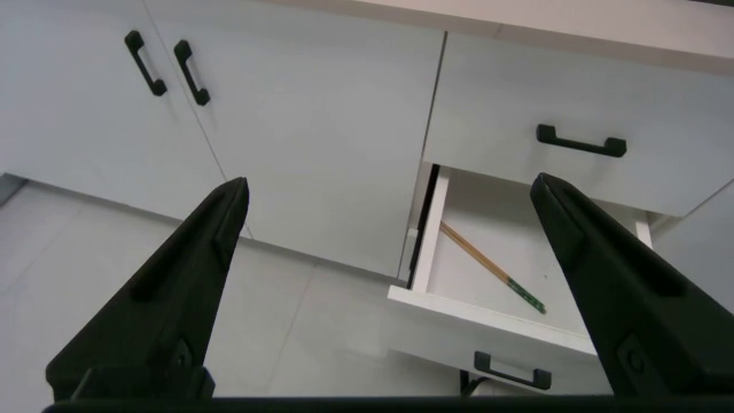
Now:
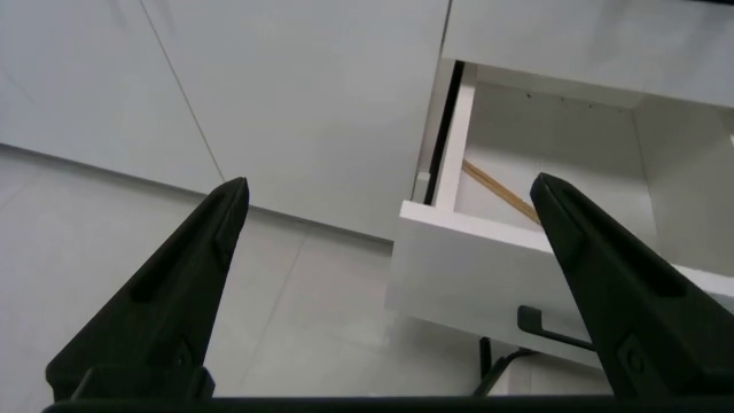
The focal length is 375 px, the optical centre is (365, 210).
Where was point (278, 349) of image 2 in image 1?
[292, 366]
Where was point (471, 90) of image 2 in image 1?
[446, 180]
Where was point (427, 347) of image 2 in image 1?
[417, 364]
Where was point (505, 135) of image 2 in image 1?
[478, 200]
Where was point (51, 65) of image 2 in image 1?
[109, 138]
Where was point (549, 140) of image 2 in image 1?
[514, 204]
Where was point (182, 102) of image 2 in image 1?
[217, 170]
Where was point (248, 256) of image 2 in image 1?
[265, 284]
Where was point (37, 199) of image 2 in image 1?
[80, 231]
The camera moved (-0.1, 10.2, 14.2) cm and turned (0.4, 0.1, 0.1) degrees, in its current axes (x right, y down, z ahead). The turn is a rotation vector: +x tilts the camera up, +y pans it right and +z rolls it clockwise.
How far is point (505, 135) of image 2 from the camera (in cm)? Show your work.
Match in image 1: (478, 200)
Lens distortion: small
Corrected for the turn = (478, 200) rotated by (-0.4, -0.1, -0.1) degrees = (477, 202)
Disparity in y = 202 - 135 = 67 px
Pixels from centre = 202 - 210 = -8 px
Depth = (focal length · move down - pixels from centre · move ahead) / disparity = (375 · 10.2 - (-8) · 14.2) / 67 = (3825 - (-113.6)) / 67 = 3938.6 / 67 = 58.8 cm
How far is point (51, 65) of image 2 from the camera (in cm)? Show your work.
Match in image 1: (109, 138)
Lens distortion: small
Corrected for the turn = (109, 138) rotated by (-0.4, -0.1, -0.1) degrees = (108, 141)
Disparity in y = 141 - 65 = 76 px
Pixels from centre = 141 - 210 = -69 px
Depth = (focal length · move down - pixels from centre · move ahead) / disparity = (375 · 10.2 - (-69) · 14.2) / 76 = (3825 - (-979.8)) / 76 = 4804.8 / 76 = 63.2 cm
